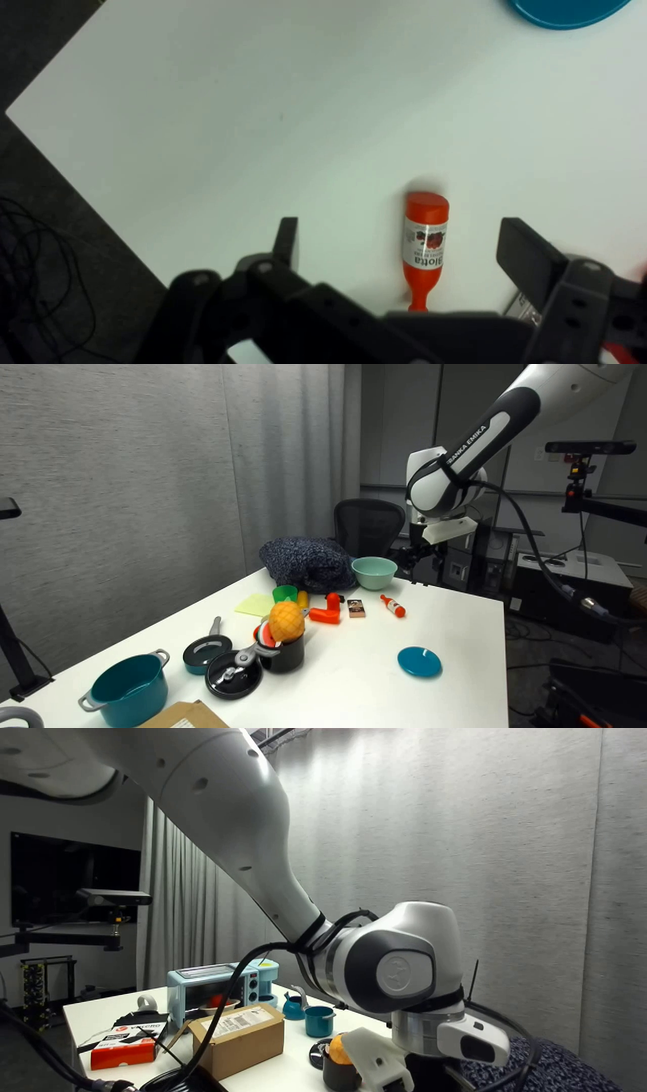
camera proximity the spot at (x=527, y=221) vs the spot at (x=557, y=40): The spot at (x=557, y=40).
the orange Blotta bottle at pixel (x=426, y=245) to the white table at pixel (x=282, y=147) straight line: 144 mm.
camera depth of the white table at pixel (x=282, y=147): 313 mm.
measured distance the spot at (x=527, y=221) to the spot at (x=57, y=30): 1340 mm.
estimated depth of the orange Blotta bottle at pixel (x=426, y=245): 302 mm.
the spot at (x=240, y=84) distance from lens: 299 mm.
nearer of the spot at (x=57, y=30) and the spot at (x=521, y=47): The spot at (x=521, y=47).
